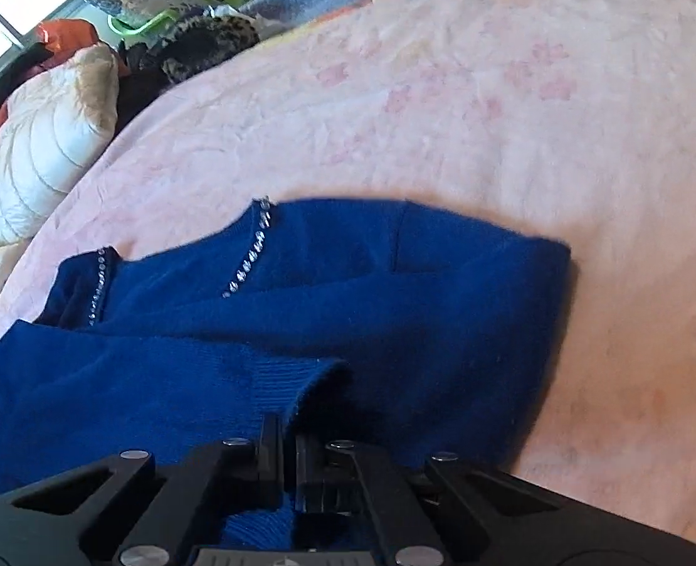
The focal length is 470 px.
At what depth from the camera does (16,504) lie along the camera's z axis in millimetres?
57

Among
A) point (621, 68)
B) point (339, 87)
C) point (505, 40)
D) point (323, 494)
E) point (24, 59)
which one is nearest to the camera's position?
point (323, 494)

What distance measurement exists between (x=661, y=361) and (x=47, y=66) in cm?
95.1

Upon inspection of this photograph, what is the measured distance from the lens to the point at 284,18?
664 millimetres

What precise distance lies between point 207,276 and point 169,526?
21.6 centimetres

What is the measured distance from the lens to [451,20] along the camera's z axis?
0.325 m

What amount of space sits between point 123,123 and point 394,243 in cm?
55.3

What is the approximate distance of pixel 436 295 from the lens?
171 mm

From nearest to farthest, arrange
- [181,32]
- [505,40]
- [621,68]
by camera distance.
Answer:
[621,68]
[505,40]
[181,32]

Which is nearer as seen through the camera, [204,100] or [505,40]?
[505,40]

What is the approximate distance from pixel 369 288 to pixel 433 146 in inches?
3.99

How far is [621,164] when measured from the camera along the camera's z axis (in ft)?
0.574

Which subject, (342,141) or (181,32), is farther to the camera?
(181,32)

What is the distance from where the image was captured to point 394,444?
0.132m

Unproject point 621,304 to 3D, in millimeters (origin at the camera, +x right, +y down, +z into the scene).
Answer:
(96, 6, 143)

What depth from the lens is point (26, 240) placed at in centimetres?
61.1

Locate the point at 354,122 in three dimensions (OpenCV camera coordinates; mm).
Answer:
(6, -104, 294)

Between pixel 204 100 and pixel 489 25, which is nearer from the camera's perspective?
pixel 489 25

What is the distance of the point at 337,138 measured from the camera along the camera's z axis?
29.3cm

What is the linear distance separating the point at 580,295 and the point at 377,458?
105 mm

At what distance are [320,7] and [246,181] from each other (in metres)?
0.469

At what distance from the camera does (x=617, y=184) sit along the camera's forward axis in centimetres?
17.1

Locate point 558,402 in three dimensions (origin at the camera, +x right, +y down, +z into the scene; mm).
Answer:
(69, 37, 136)
